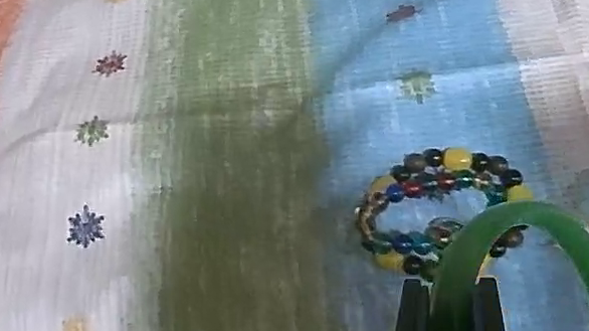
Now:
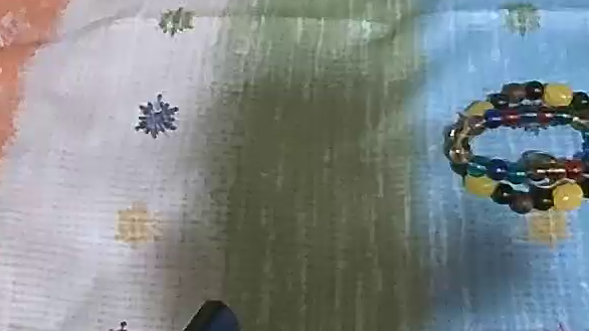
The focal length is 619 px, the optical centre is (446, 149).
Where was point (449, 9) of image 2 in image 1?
[346, 86]
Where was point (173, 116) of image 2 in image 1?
[100, 225]
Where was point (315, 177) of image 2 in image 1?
[234, 271]
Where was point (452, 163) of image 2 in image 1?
[361, 241]
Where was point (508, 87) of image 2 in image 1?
[409, 158]
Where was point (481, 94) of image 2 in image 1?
[384, 168]
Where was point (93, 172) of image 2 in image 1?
[35, 286]
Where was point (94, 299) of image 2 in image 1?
out of view
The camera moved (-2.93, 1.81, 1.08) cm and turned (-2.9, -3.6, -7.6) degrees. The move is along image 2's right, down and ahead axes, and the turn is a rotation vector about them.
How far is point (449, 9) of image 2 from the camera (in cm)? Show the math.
Match in image 1: (346, 86)
Lens distortion: small
Corrected for the turn = (346, 86) rotated by (2.9, 3.6, 7.6) degrees = (396, 45)
Parallax in x = 396 - 449 = -53 px
Pixels from centre = 396 - 446 = -50 px
Depth = (focal length * move right - pixels from centre * move ahead) / parallax = (619 * (-2.93) - (-50) * 1.08) / (-53) = (-1813.67 - (-54)) / (-53) = -1759.67 / (-53) = 33.2 cm
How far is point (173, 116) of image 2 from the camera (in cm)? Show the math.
Match in image 1: (100, 225)
Lens distortion: too large to triangulate
Depth ~ 28.6 cm
